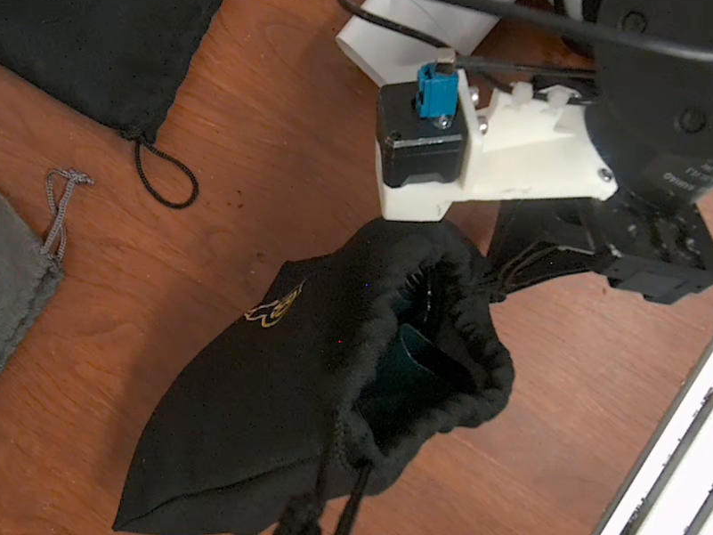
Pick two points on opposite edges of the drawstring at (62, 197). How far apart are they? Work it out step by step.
True size ~ 5.4 cm
Opposite edges: (42, 247), (74, 170)
Size in the image = sqrt((74 - 42)**2 + (247 - 170)**2) = 83 px
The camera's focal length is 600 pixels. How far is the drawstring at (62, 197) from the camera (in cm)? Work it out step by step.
Depth = focal length * true size / size in the image = 600 * 5.4 / 83 = 39.0 cm
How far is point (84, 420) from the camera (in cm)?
41.0
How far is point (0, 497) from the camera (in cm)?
41.4
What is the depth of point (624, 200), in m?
0.259
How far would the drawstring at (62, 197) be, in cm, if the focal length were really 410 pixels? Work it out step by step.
Depth = focal length * true size / size in the image = 410 * 5.4 / 83 = 26.7 cm
